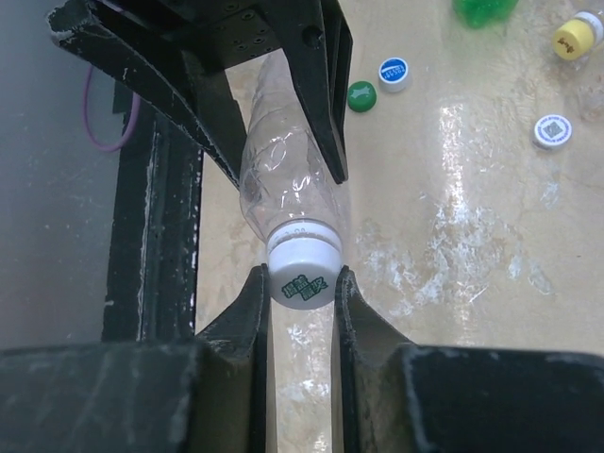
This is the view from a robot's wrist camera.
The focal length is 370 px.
<question>Relative to the gripper in the camera image, which side does the white bottle cap at (552, 132) occupy, right or left?</question>
<answer>right</answer>
<question>If someone said the camera shows the white bottle cap at (552, 132) on the gripper's right, would you agree or disagree?</question>
<answer>agree</answer>
<question>From the camera's view, to sweep the green cap at (361, 92) away from the gripper, do you sweep to the right?</question>
<answer>yes</answer>
